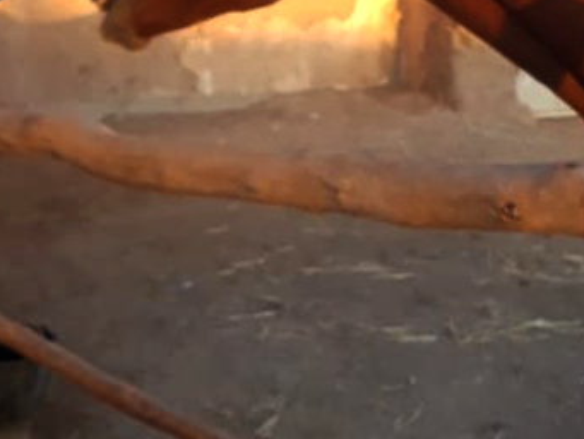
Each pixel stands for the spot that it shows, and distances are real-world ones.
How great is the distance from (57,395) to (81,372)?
3.92ft

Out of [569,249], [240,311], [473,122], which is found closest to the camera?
[240,311]

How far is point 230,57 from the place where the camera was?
638 cm

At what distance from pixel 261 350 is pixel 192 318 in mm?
331

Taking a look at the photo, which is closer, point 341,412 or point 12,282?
point 341,412

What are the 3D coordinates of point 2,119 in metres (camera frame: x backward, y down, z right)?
(-2.56, -0.20, -0.57)

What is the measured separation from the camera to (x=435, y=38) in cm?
667

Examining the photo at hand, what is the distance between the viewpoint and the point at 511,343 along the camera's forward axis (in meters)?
4.37

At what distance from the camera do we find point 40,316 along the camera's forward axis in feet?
14.4

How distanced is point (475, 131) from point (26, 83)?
87.2 inches

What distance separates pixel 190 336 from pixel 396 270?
0.97 meters

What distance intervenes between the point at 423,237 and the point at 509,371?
4.04ft

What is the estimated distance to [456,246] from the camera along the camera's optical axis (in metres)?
5.27

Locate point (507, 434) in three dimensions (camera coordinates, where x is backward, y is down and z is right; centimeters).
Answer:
(-380, 60, 61)

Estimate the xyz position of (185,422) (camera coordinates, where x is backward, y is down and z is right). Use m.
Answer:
(-2.63, 0.40, -0.21)

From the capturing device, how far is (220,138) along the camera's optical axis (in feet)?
19.7

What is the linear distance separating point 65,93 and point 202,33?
2.46 feet

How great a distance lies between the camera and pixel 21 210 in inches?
208

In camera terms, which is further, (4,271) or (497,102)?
(497,102)

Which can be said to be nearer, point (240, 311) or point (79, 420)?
point (79, 420)

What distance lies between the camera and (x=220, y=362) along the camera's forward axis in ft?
13.6

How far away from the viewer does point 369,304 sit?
460 centimetres

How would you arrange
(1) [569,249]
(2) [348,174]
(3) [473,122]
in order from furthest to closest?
1. (3) [473,122]
2. (1) [569,249]
3. (2) [348,174]
